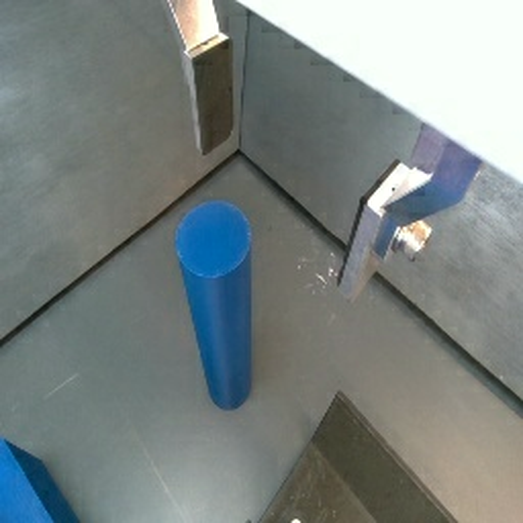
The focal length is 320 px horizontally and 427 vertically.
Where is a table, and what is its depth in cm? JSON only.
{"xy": [103, 391], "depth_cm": 28.5}
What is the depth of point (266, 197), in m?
0.40
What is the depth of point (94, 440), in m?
0.27
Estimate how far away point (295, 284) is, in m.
0.34
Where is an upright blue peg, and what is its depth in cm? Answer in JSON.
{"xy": [219, 309], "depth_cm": 17.4}
